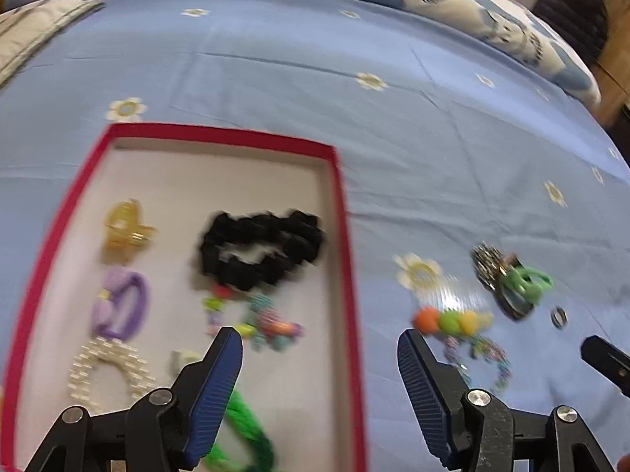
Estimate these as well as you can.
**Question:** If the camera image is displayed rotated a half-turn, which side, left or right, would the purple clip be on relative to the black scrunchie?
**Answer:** Right.

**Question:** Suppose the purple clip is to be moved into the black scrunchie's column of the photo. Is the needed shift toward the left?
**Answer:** No.

